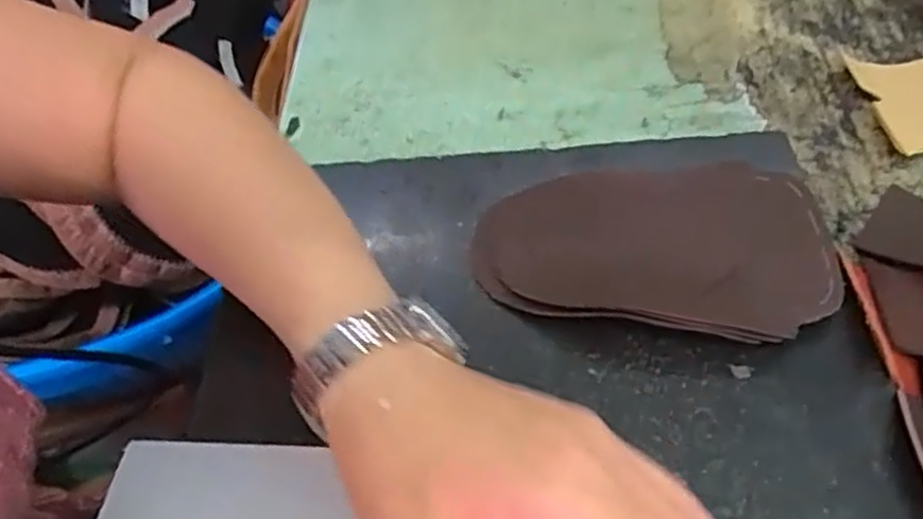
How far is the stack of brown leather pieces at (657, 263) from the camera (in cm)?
36.0
